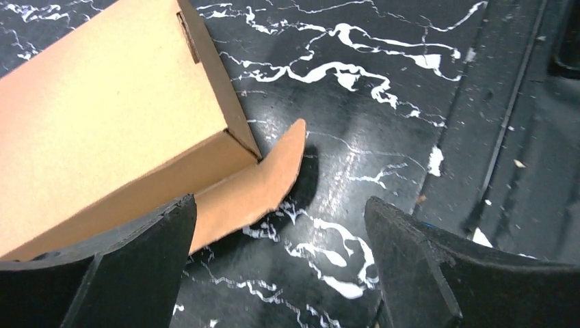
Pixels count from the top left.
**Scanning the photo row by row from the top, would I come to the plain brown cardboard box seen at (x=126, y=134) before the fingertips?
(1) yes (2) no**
(1) yes

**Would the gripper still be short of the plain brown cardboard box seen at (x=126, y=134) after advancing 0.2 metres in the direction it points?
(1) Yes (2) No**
(2) No

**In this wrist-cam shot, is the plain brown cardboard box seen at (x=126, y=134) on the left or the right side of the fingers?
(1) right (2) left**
(2) left

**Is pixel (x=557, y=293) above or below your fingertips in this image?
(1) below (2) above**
(1) below

